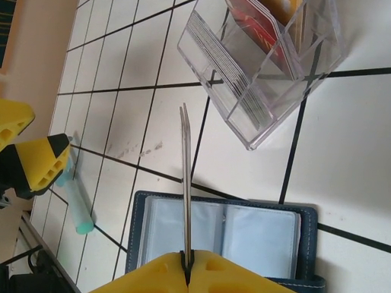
(1) In this wrist-cam shot, is the open card holder at (258,240) on the left or the right side of the fingers? Answer in a sentence.
Solution: That's right.
(2) Side offset from my fingertips to the credit card at (264,26) in cm? Tell me briefly.
Solution: Around 4.7 cm to the right.
(3) Relative to the claw's center line in the wrist camera, how far up or down is the credit card at (264,26) in cm? Tell me briefly.
Solution: 6.4 cm up.
